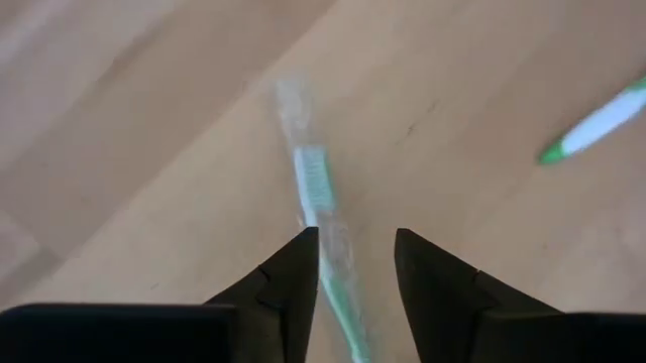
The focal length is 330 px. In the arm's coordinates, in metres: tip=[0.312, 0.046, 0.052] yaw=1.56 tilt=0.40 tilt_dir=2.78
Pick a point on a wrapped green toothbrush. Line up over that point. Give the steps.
Wrapped green toothbrush: pixel (315, 182)
Where the gripper would land: (329, 225)
Error right in the picture ≈ -0.007 m
Error up in the picture ≈ 0.022 m
Picture right, in the arm's axes = (cos(yaw), sin(yaw)) = (cos(1.56), sin(1.56)) = (0.011, 1.000)
Picture up, in the arm's axes = (-sin(yaw), cos(yaw)) = (-1.000, 0.011)
Move = error right × picture right + error up × picture up = -0.007 × (0.011, 1.000) + 0.022 × (-1.000, 0.011) = (-0.022, -0.007) m
Goal = tip + move = (0.312, 0.046) + (-0.022, -0.007) = (0.290, 0.039) m
Distance to move = √((-0.022)² + (-0.007)²) = 0.023 m
Lined up before moving (within 0.02 m)? 0.023 ≥ 0.02, so no
